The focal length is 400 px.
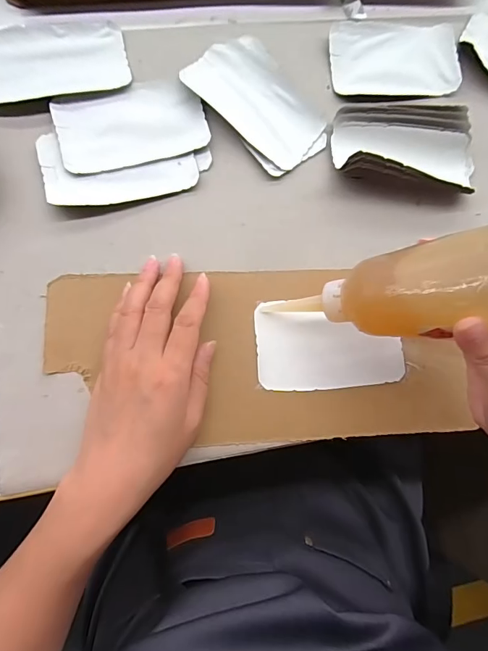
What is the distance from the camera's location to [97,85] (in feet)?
1.09

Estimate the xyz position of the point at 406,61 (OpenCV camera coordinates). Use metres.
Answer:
(0.147, -0.238, 0.366)

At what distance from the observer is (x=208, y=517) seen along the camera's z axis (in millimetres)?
377

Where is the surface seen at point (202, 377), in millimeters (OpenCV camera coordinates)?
(-30, 38, 296)

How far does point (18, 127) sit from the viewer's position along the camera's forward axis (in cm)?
31.5

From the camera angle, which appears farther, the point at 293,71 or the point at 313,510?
the point at 313,510

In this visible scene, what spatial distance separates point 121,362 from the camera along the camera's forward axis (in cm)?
27.5

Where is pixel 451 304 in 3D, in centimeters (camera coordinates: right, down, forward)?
(11.5, -1.1, 22.4)

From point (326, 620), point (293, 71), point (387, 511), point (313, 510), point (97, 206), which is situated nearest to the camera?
point (326, 620)

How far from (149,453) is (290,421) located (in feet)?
0.36

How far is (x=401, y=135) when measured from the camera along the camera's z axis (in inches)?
13.60

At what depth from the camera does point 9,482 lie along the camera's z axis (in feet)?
0.93

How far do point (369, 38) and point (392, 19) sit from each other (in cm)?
3.6

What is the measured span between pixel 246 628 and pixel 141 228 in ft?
0.98

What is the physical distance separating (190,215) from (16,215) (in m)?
0.13

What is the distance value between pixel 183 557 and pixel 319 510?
5.34 inches

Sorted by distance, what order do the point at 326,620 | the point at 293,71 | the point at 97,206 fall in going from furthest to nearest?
the point at 293,71 > the point at 97,206 > the point at 326,620

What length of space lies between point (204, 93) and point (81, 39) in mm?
112

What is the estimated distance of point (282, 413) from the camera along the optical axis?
12.32 inches

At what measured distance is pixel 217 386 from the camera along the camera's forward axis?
310mm

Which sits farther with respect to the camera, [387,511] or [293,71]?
[387,511]

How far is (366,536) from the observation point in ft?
1.33

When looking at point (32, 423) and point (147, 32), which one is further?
point (147, 32)
